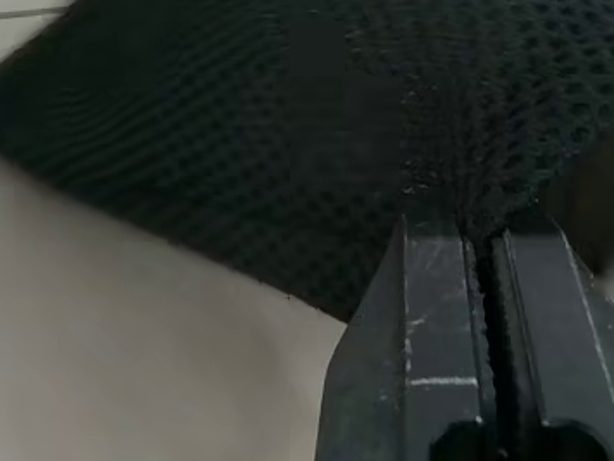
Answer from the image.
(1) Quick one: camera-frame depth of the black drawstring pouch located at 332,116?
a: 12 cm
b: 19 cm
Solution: a
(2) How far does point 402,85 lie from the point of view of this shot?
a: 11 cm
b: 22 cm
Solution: a
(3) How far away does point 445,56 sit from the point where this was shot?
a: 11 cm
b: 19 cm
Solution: a
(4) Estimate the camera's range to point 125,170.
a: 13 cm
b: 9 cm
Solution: a
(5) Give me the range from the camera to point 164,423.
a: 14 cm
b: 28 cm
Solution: a
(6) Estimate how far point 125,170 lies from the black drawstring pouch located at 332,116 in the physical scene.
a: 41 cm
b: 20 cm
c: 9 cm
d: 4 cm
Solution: d
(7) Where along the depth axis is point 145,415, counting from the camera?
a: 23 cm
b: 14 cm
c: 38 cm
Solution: b
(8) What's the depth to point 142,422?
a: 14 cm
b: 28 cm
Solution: a
